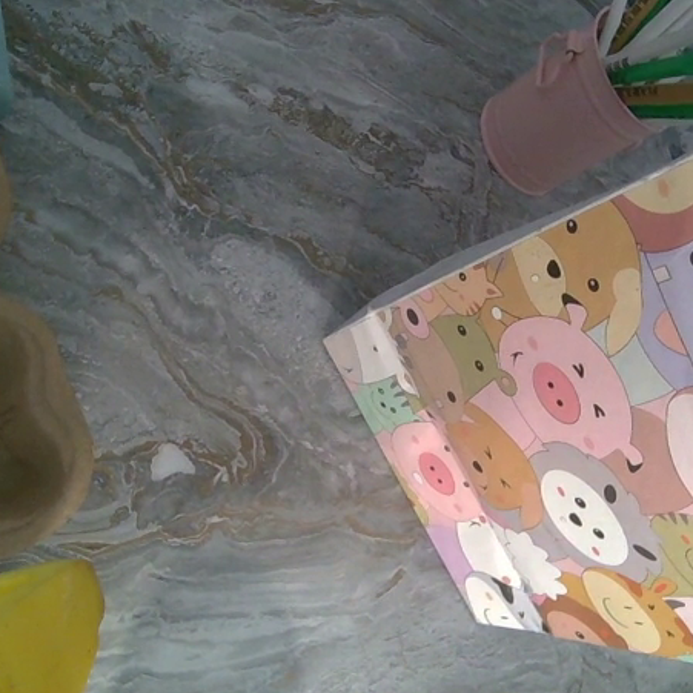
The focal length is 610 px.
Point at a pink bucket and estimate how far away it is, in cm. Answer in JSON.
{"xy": [561, 120], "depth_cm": 43.6}
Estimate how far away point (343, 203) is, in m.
0.40
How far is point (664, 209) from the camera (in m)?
0.18
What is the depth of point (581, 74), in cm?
40.8
